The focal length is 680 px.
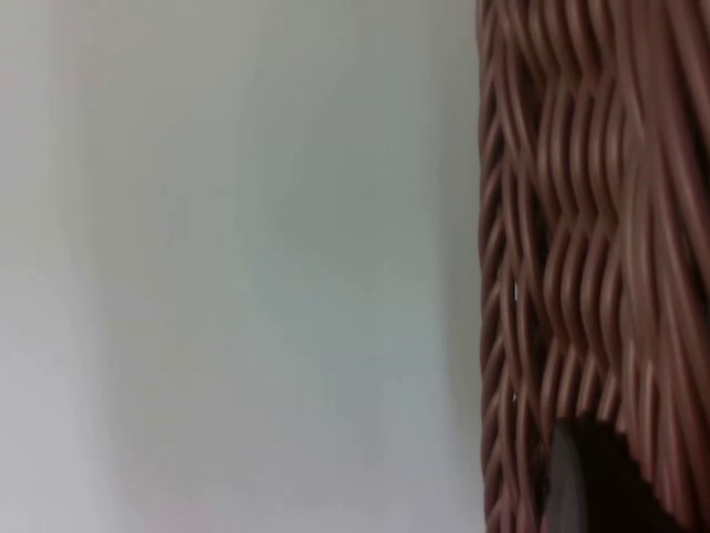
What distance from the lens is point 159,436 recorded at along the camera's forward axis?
0.239 metres

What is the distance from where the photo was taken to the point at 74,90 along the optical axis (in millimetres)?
215

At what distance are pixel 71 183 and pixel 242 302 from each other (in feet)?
0.224

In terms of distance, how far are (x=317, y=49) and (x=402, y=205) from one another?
66 millimetres

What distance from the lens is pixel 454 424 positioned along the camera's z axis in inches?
11.41

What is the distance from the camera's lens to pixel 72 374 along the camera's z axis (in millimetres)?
225

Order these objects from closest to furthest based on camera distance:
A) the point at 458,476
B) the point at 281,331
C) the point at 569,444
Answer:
the point at 569,444
the point at 281,331
the point at 458,476

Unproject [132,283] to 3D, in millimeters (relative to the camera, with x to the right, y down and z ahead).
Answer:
(-76, 2, 229)

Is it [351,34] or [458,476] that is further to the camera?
[458,476]

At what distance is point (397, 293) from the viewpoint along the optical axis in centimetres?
27.1

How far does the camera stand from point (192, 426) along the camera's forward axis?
244 mm

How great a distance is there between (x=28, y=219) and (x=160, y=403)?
0.074 meters

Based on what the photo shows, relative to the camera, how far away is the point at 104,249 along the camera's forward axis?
0.735 feet

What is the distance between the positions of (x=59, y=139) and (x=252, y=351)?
0.095 meters

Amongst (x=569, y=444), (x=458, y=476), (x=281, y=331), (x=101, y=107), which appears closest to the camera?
(x=569, y=444)

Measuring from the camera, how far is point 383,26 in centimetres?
25.3

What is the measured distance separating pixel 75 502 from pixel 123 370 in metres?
0.047

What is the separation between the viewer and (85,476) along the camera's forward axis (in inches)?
9.09

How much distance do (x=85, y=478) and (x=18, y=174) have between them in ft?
0.334

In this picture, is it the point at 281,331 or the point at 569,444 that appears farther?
the point at 281,331

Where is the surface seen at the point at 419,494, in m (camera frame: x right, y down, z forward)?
(0.025, 0.091, 0.288)

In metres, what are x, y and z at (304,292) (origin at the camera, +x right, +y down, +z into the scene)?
(-0.021, 0.005, 0.254)
